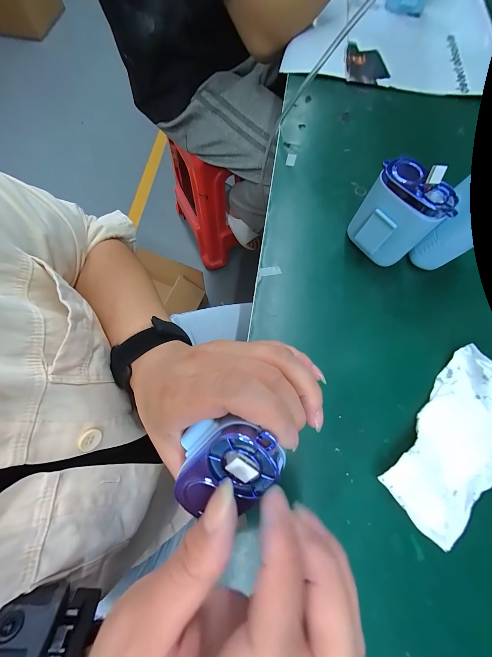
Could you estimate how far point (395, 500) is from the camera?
202mm

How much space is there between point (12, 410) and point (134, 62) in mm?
712

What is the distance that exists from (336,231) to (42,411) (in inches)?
12.70

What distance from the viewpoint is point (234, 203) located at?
86.5cm

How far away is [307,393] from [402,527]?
16.8cm

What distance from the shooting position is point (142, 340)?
0.20 meters

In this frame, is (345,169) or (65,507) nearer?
(65,507)

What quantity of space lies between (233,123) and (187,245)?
0.79 m

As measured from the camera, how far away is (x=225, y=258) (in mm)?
1078

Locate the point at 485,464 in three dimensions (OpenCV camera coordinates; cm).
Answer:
(20.2, 11.5, 20.8)

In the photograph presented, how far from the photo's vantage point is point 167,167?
125.6 cm

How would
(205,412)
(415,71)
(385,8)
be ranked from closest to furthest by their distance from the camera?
(205,412)
(415,71)
(385,8)

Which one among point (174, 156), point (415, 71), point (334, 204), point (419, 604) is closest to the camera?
point (419, 604)

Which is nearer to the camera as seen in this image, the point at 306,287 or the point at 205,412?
the point at 205,412

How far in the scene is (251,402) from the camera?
10.8 centimetres

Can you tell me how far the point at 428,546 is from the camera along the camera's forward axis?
199mm

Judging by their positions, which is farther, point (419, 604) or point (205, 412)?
point (419, 604)

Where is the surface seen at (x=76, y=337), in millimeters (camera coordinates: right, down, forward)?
(-113, 6, 164)

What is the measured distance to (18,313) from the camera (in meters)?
0.14

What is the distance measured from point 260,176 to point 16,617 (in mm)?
690

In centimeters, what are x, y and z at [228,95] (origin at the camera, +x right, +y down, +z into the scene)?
(-3.4, -47.2, 49.7)

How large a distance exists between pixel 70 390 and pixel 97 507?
8.4 centimetres

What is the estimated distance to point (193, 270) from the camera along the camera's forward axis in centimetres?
90.5
